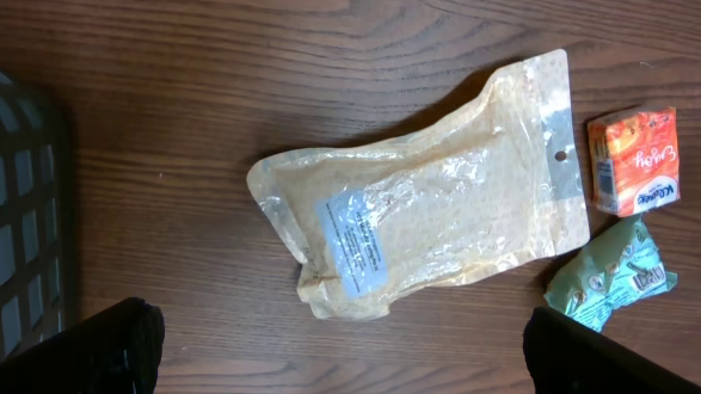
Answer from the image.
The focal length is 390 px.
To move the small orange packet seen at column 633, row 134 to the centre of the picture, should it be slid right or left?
left
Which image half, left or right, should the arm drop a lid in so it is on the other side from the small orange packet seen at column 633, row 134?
left
